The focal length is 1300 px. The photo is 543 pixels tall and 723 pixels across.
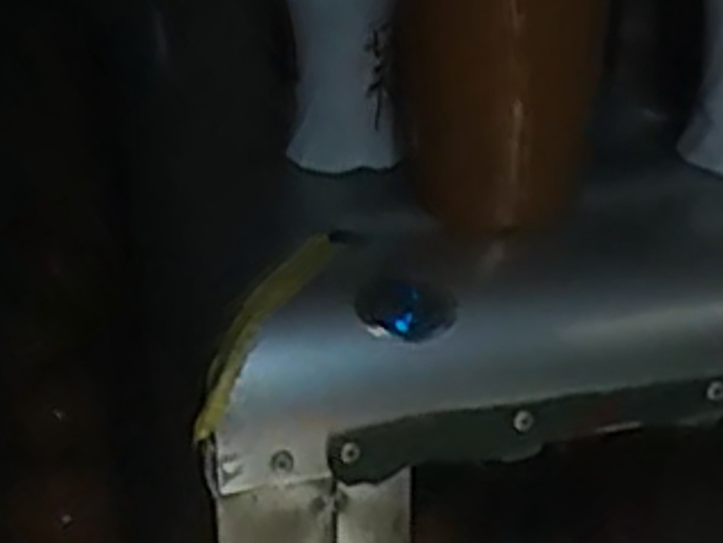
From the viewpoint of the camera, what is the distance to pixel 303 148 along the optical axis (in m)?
0.63

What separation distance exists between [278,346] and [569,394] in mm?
122

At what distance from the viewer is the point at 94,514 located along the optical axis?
970 mm

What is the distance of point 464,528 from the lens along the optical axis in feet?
2.91

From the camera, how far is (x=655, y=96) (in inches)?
27.32

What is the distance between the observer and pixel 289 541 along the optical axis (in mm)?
544

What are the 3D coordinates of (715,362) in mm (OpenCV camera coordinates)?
(148, 38, 552)

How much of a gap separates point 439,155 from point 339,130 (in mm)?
57

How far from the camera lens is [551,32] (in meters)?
0.56

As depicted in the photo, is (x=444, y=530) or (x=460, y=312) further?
(x=444, y=530)

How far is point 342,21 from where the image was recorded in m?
0.59

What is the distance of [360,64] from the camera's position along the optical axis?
1.990 ft

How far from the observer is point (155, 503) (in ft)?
3.25

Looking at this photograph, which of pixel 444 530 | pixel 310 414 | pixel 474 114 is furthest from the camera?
pixel 444 530

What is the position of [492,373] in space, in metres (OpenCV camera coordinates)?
(0.053, 0.042, 0.534)

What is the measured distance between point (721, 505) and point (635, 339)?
0.42 metres

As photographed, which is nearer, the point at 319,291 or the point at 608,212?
the point at 319,291

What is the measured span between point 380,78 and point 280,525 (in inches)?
8.45

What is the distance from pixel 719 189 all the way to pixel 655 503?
366mm

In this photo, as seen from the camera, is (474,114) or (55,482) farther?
(55,482)

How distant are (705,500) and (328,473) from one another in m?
0.47

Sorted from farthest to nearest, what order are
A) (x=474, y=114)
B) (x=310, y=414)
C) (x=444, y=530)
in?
(x=444, y=530)
(x=474, y=114)
(x=310, y=414)

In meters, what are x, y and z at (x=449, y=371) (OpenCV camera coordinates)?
(0.036, 0.041, 0.531)
